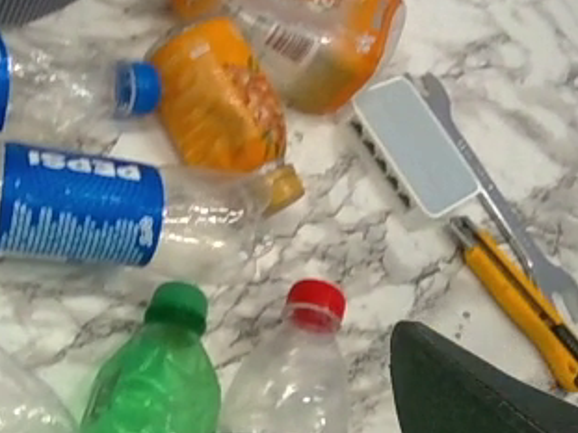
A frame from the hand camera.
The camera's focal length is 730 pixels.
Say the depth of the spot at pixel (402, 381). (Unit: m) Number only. 0.141
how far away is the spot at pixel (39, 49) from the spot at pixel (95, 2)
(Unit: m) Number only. 0.107
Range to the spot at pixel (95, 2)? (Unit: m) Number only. 0.460
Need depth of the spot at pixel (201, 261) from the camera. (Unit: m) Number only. 0.374
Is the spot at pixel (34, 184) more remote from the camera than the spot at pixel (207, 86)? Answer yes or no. No.
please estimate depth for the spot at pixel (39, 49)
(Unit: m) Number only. 0.366
